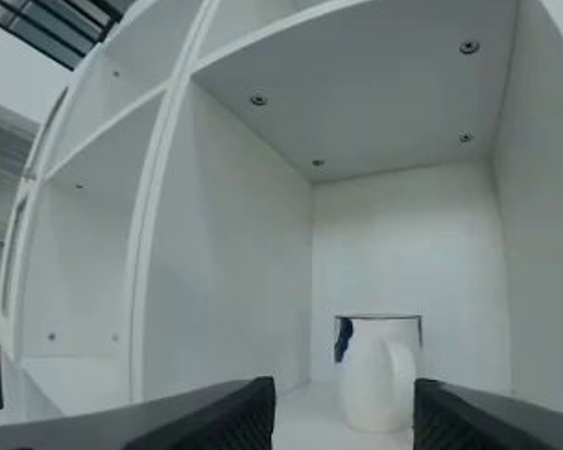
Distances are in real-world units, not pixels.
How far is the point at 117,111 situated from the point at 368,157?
57.1 cm

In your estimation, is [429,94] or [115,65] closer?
[429,94]

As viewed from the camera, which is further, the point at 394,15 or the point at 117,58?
the point at 117,58

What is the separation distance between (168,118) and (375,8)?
0.175 meters

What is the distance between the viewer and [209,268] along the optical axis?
9.10 inches

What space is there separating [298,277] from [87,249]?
1.425ft

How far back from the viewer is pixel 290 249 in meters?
0.342

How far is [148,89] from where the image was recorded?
657 mm

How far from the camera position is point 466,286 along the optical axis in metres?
0.269

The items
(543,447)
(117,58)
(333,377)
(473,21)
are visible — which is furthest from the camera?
(117,58)

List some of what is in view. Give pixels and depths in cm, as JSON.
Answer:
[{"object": "cup", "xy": [379, 373], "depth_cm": 17.5}]

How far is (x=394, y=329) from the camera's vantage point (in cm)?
18.5

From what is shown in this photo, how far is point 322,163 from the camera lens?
355mm

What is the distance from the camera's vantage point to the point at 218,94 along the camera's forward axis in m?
0.248

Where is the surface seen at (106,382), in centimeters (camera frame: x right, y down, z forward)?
(-27.1, 22.7, 36.5)

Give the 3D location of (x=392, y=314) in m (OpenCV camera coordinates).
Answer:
(0.130, 0.109, 0.307)

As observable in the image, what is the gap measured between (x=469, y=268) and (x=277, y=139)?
26.8 centimetres

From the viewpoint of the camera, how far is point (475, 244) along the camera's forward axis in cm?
27.5
